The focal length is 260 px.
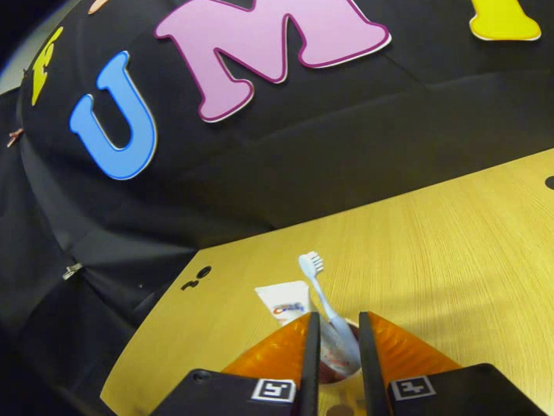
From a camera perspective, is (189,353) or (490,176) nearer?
(490,176)

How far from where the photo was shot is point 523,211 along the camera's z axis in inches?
8.63

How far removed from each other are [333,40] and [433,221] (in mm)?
360

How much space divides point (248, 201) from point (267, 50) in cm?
35.3

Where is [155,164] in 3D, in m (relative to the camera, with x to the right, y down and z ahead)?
(-0.289, -0.110, 0.528)

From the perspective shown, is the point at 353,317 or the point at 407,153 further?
the point at 407,153

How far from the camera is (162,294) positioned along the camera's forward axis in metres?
0.814

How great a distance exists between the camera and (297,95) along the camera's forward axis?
367 millimetres

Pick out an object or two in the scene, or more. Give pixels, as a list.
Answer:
- slim toothbrush (325, 303)

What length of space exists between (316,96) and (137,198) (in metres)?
0.557

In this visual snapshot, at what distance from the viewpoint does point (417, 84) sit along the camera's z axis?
296mm

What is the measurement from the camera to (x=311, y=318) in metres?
0.132

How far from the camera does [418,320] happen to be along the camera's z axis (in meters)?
0.213

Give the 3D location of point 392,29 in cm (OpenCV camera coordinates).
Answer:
(15.0, -30.5, 24.8)

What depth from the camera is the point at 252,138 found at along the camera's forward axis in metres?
0.441

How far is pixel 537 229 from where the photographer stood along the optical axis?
182mm

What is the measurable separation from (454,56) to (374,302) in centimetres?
43.2

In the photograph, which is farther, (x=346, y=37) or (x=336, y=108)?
(x=336, y=108)
